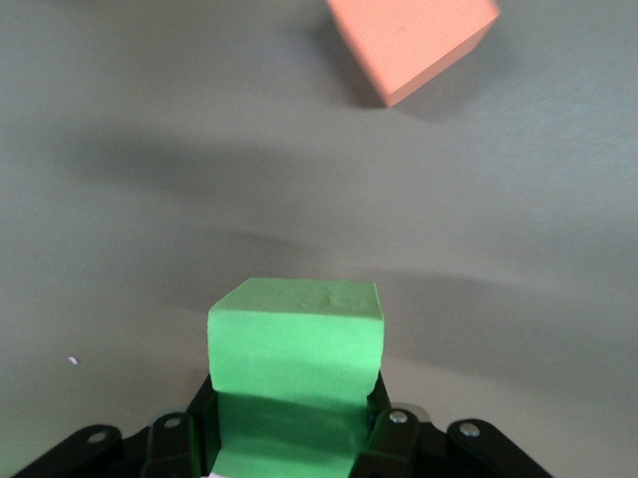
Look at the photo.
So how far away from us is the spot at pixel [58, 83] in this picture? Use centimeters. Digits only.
27.9

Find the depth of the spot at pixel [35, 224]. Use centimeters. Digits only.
30.9

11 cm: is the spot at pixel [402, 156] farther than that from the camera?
yes

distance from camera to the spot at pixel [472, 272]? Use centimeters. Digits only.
26.2

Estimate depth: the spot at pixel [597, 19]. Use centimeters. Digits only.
21.9

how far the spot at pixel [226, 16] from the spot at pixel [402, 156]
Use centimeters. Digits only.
14.7

